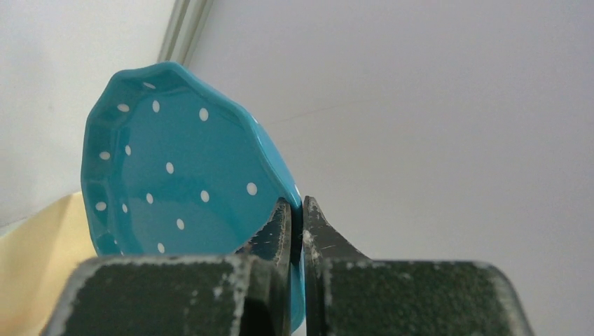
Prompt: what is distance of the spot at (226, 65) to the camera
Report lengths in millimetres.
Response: 414 millimetres

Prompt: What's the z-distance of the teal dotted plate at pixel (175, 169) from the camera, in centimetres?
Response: 20.2 centimetres

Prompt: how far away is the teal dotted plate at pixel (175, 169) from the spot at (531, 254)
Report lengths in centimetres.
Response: 36.7 centimetres

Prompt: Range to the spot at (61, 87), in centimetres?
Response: 36.2 centimetres

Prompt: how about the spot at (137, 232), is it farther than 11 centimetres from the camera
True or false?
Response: True

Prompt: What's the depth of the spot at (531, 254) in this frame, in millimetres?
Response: 322 millimetres

